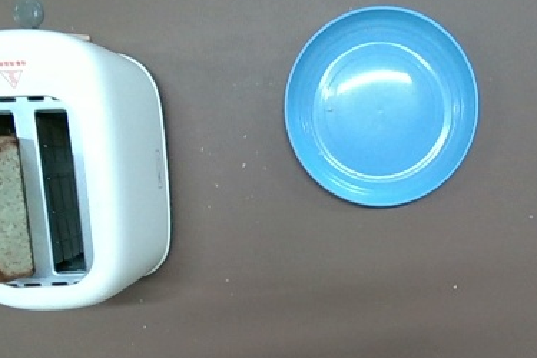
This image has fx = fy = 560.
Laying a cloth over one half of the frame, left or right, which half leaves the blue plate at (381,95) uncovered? Left
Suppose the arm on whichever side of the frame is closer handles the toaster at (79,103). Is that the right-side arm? No
